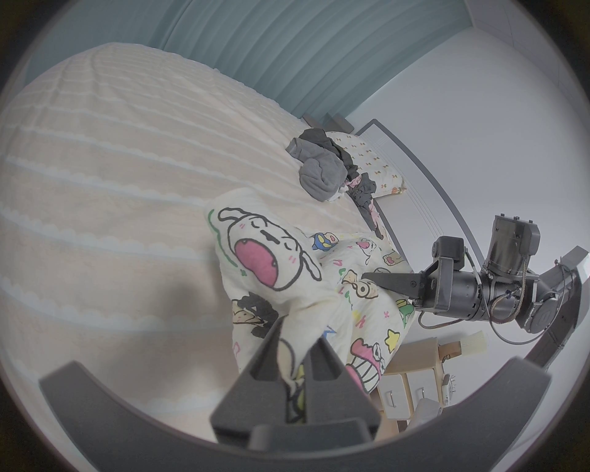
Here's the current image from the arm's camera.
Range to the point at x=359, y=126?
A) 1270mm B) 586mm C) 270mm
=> A) 1270mm
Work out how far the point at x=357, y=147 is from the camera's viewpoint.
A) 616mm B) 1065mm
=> B) 1065mm
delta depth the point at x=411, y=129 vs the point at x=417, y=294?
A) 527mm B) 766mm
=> B) 766mm
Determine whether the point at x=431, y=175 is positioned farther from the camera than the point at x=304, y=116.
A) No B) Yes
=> A) No
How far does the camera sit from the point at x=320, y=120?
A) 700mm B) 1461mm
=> B) 1461mm
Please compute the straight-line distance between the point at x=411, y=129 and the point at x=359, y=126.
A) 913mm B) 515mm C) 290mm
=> B) 515mm
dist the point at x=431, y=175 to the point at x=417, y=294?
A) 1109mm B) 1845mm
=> A) 1109mm
